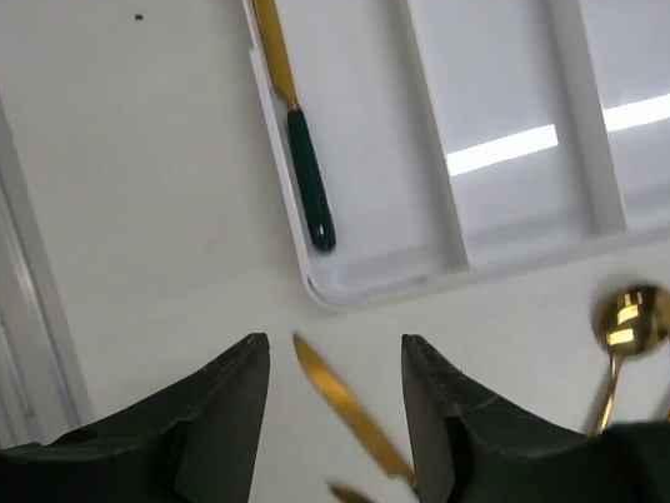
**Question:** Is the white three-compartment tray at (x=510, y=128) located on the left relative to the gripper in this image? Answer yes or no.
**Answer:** no

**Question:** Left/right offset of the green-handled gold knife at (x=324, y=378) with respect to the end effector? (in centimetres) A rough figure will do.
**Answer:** left by 1 cm

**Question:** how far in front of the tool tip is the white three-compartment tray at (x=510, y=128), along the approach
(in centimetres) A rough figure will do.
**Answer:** 16 cm

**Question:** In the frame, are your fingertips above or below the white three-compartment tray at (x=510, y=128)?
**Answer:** below

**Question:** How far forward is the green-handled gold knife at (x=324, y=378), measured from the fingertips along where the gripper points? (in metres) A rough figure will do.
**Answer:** 0.06 m

